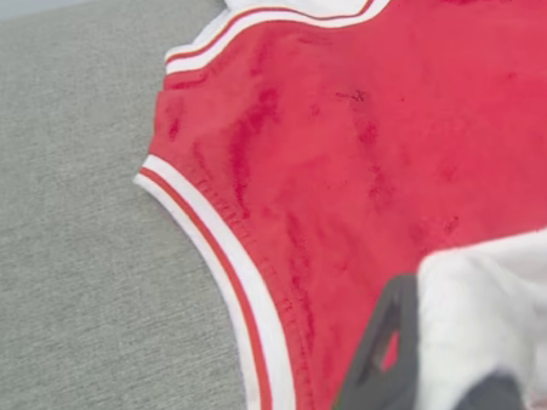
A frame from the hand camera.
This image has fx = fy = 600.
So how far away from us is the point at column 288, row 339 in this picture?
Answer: About 21.6cm.
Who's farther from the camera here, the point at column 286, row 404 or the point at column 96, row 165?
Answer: The point at column 96, row 165.
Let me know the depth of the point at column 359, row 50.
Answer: About 32.8cm.
